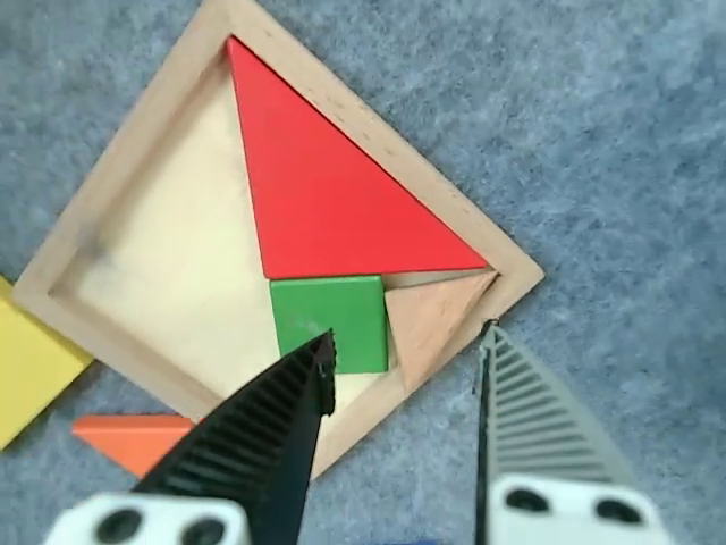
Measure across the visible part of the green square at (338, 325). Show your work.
Actual size ≈ 3.6 cm
Opposite edges: (275, 329), (387, 323)
Size in pixels = sqrt((387 - 275)^2 + (329 - 323)^2) = 112 px
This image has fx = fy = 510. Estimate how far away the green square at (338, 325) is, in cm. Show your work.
Distance from the camera = focal length * actual size / size in pixels = 510 * 3.6 / 112 = 16.4 cm
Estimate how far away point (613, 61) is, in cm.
13.9
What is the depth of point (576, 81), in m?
0.142
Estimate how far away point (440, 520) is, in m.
0.206
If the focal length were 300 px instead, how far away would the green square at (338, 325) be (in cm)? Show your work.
Distance from the camera = focal length * actual size / size in pixels = 300 * 3.6 / 112 = 9.6 cm
